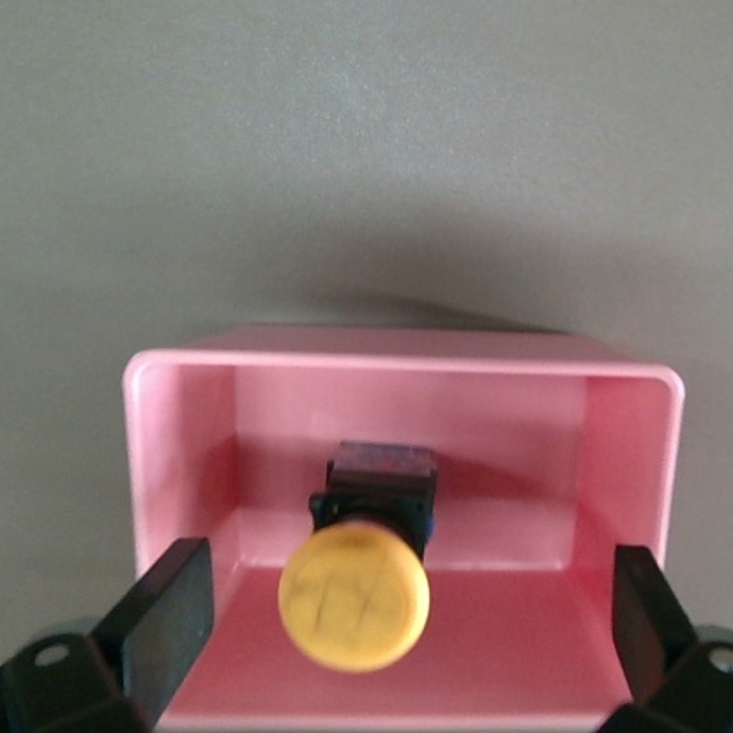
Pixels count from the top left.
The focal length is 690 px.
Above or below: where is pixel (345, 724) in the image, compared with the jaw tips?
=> Below
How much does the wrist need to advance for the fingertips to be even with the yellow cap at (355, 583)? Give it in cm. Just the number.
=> 0.7
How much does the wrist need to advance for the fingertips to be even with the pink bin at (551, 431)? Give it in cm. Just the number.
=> 9.1
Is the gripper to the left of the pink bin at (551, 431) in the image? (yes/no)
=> Yes
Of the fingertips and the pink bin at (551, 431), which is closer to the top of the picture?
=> The pink bin at (551, 431)
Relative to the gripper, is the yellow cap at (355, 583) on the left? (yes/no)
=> Yes
